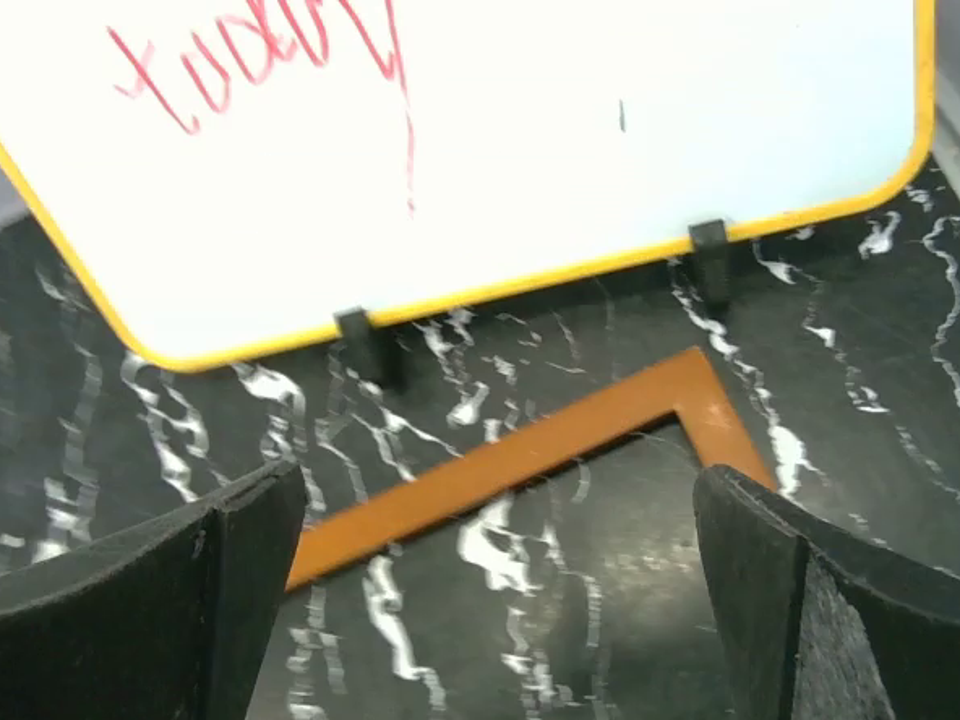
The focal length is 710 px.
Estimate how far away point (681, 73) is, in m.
0.243
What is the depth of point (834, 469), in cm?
27.3
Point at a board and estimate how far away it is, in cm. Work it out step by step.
Pixel: (284, 161)
Endpoints: (17, 185), (900, 185)
Apparent size = 900 - 17 = 883 px
Real size ≈ 34.8 cm
Depth = focal length · real size / apparent size = 710 · 34.8 / 883 = 28.0 cm
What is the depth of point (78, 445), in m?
0.359
